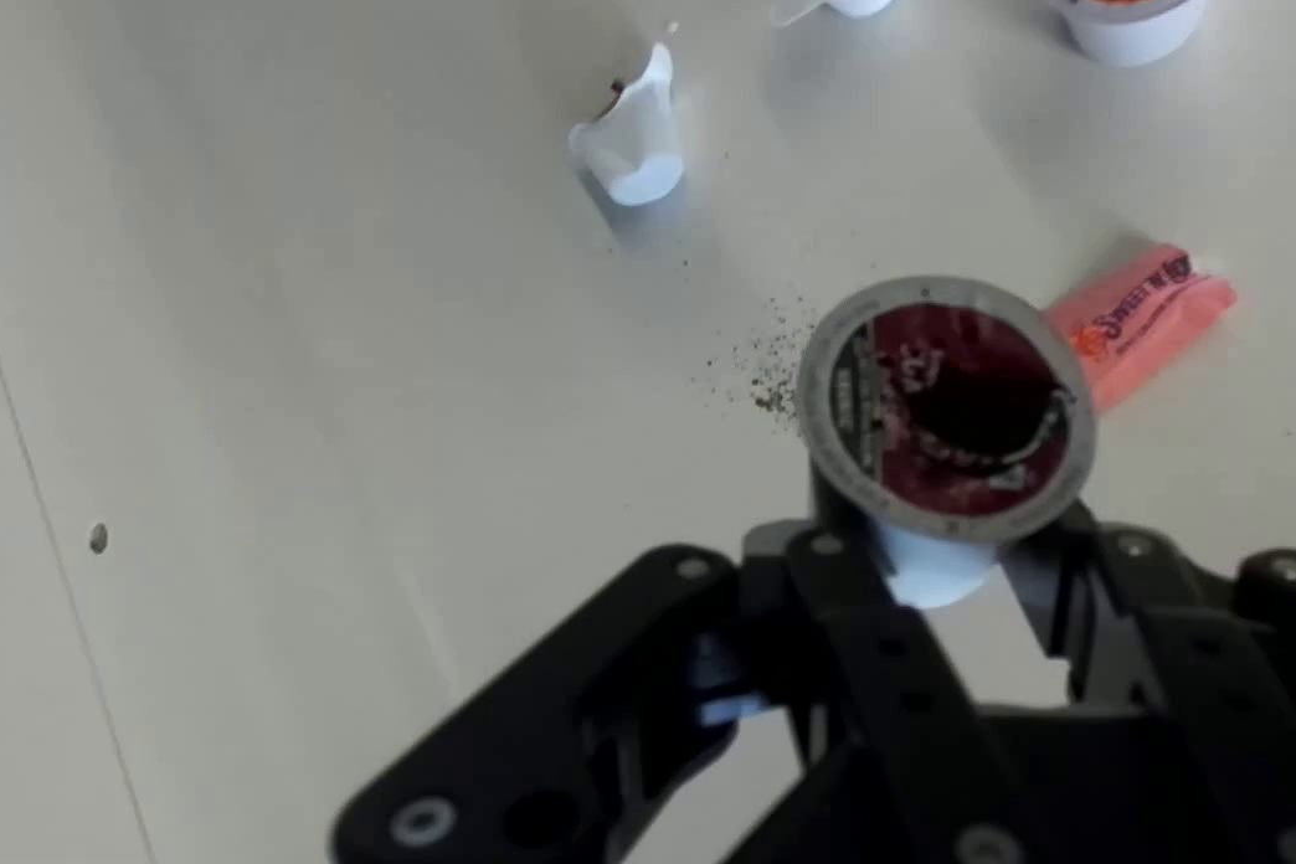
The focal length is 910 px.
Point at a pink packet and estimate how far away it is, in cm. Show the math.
Pixel: (1142, 324)
Edge pixels: (1109, 269), (1172, 358)
Apparent span = sqrt((1172 - 1109)^2 + (358 - 269)^2) = 109 px
True span: about 3.0 cm
Distance = focal length * true span / apparent span = 910 * 3.0 / 109 = 25.0 cm
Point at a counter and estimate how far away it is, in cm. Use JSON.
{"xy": [330, 368], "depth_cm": 37.1}
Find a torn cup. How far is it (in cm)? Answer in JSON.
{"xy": [633, 145], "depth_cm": 29.6}
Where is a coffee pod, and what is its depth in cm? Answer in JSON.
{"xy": [945, 427], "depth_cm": 14.7}
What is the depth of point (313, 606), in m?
0.37
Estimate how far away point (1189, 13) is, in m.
0.23
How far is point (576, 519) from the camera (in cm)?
32.4
